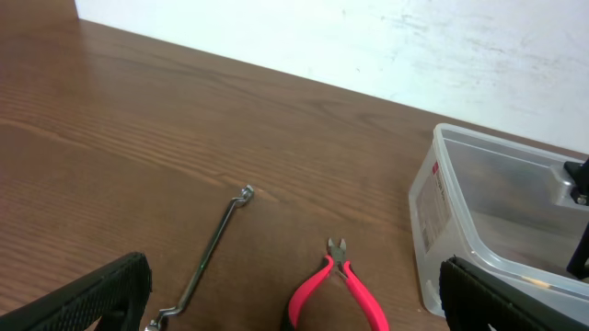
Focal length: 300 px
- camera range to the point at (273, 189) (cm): 34
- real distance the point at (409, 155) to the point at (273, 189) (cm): 23
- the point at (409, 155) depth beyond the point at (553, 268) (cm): 12
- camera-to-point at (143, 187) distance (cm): 31
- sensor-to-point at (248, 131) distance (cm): 42
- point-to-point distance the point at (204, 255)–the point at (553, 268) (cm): 38
